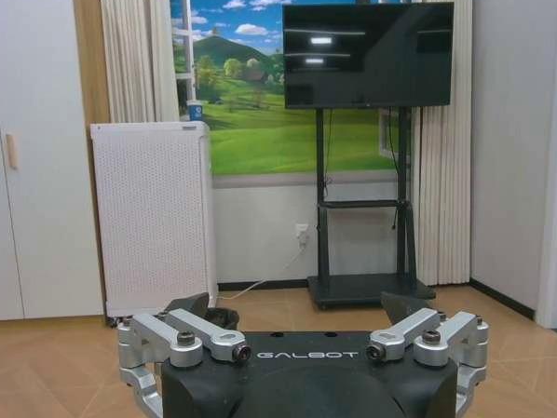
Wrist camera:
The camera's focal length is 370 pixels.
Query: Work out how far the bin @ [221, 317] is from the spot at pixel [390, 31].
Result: In the real scene, the bin @ [221, 317] and the spot at pixel [390, 31] are separated by 1.76 m, point to point.
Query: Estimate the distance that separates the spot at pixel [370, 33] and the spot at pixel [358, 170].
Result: Straight-line distance, the spot at pixel [370, 33] to the spot at pixel [358, 170]: 0.81 m.
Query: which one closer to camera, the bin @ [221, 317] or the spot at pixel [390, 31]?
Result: Looking at the bin @ [221, 317] and the spot at pixel [390, 31], the camera sits closer to the bin @ [221, 317].
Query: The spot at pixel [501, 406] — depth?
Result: The distance between the camera and the spot at pixel [501, 406] comes out to 1.22 m.
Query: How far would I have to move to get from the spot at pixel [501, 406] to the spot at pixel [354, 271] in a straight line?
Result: Going straight from the spot at pixel [501, 406] to the spot at pixel [354, 271] covers 1.30 m.
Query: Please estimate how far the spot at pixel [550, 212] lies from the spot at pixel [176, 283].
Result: The spot at pixel [550, 212] and the spot at pixel [176, 283] sit about 1.86 m from each other.
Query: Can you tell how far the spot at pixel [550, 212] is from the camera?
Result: In this image, the depth of the spot at pixel [550, 212] is roughly 1.72 m.
